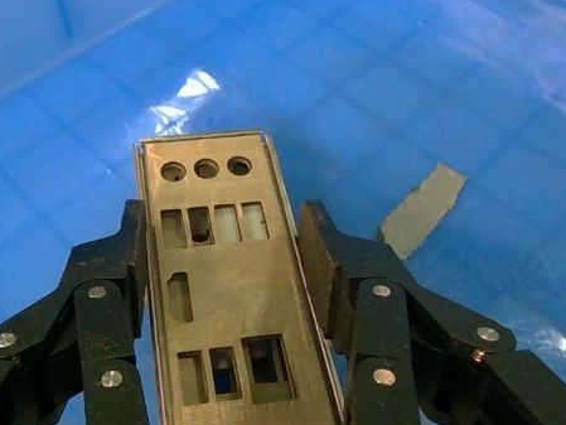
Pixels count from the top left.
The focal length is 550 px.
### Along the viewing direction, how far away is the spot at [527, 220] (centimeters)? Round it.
About 21 centimeters

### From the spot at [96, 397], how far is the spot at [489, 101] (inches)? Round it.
About 8 inches

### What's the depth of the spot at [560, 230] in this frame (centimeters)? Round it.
About 21 centimeters

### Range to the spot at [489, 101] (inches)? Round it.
About 10 inches

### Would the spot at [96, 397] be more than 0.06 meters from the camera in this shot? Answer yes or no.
Yes

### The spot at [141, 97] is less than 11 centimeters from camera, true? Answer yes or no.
No

